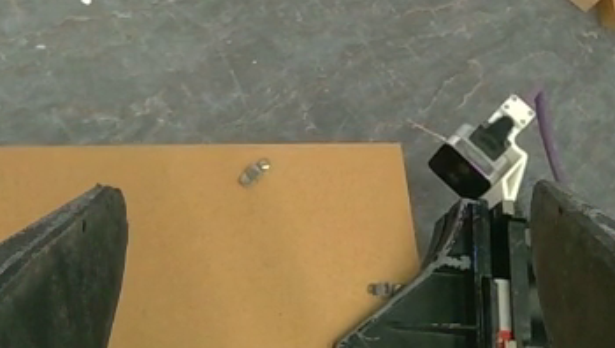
Operator: Report the depth value at pixel <454, 122>. In centimetres, please. Answer in JSON.
Robot: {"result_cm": 65.4}
Operator: how far behind pixel <134, 299>, depth-wise, is pixel <6, 32> in centimetres? Answer in JSON.
Robot: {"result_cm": 12.1}
Operator: Find the depth of pixel <477, 21>. In centimetres, please. Answer in JSON.
Robot: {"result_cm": 72.1}
Operator: What's nearer the camera in this picture, pixel <403, 67> or pixel <20, 155>? Answer in JSON.
Robot: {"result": "pixel <20, 155>"}
Operator: How far away from the viewer does pixel <501, 218> sit in centimetres? Answer in JSON.
Robot: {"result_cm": 44.4}
Operator: In three-dimensional space, how far apart are pixel <134, 299> and pixel <403, 67> in centimetres? Answer in JSON.
Robot: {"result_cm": 34.1}
